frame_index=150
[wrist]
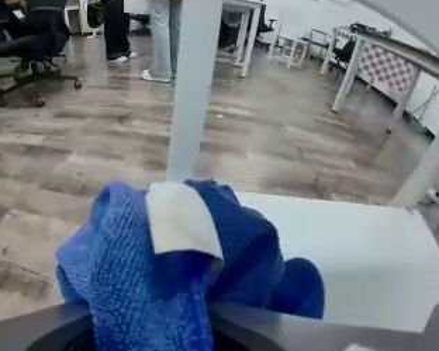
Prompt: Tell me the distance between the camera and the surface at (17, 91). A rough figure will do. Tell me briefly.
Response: Roughly 1210 mm from the viewpoint.

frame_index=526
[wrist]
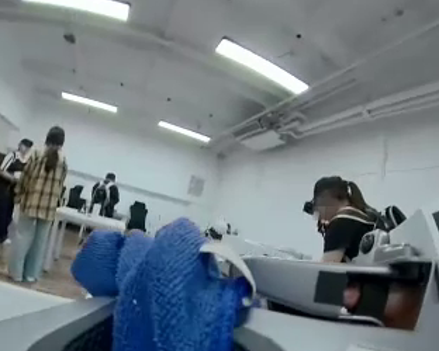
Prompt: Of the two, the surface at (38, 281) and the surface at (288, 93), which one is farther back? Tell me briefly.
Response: The surface at (288, 93) sits farther back.

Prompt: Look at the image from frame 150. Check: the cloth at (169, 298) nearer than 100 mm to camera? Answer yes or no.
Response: Yes.

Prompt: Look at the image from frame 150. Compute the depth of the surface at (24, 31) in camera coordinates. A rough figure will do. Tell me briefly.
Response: Close to 1017 mm.

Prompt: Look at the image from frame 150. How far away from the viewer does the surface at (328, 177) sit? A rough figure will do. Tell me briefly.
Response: Looks like 1120 mm.

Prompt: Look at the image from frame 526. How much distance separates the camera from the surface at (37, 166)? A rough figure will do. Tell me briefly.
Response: Depth: 1470 mm.

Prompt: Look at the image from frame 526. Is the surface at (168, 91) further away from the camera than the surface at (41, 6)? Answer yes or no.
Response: Yes.

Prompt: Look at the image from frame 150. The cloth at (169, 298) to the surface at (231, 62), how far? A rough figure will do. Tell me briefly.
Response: I'd say 3042 mm.

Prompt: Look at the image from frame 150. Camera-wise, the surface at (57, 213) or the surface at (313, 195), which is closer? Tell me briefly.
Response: The surface at (57, 213) is nearer the lens.

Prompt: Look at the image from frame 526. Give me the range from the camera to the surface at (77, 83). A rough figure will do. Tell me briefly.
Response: Depth: 3773 mm.

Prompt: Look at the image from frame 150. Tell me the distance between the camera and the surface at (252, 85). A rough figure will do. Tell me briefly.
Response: Depth: 2052 mm.

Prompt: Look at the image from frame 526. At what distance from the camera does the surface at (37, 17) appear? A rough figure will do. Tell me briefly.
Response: The surface at (37, 17) sits about 2020 mm away.

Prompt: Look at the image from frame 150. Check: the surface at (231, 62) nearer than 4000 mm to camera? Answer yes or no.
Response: Yes.

